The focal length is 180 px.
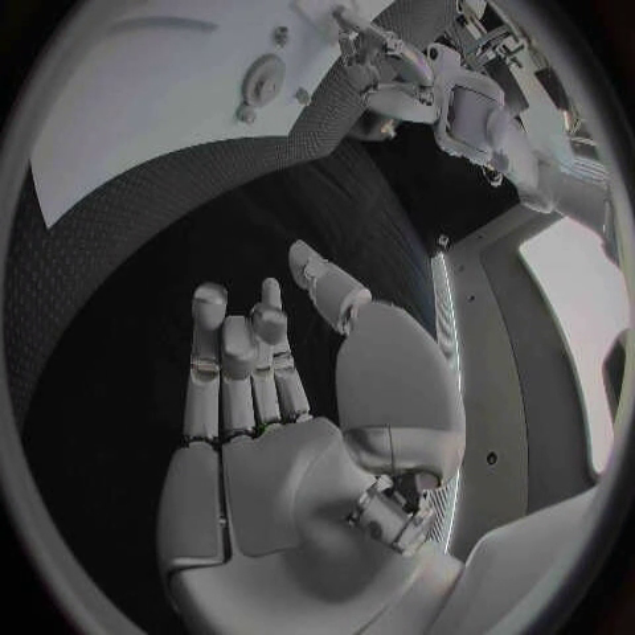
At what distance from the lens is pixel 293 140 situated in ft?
1.117

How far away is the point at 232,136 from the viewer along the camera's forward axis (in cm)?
18.6

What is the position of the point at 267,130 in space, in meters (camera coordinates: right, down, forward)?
(-0.077, -0.259, 0.238)

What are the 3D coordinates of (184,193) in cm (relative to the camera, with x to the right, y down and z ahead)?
(-18.3, -14.1, 19.2)

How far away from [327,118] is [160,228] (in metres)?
0.446

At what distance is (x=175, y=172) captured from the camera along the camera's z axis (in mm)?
151

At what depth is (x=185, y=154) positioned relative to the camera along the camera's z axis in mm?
145

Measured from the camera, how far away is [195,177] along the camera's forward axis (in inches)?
7.46

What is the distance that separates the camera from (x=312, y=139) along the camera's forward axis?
0.410m

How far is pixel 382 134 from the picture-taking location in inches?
49.49

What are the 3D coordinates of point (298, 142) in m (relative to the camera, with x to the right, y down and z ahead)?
(-0.035, -0.351, 0.366)

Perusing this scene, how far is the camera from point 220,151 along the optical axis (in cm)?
19.4

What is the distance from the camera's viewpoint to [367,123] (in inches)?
39.19

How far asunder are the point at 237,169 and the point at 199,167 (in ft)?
0.330
